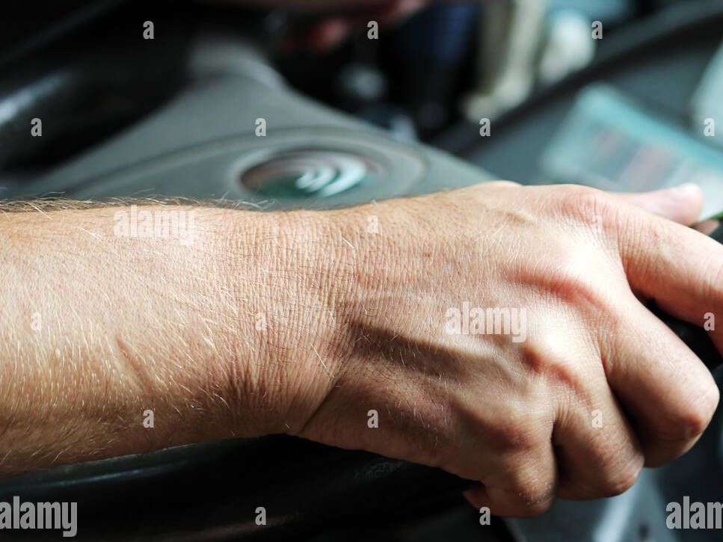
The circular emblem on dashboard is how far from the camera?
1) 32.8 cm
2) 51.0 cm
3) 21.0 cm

2

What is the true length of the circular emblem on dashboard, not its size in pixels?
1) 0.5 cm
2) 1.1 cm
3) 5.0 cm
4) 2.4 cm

3

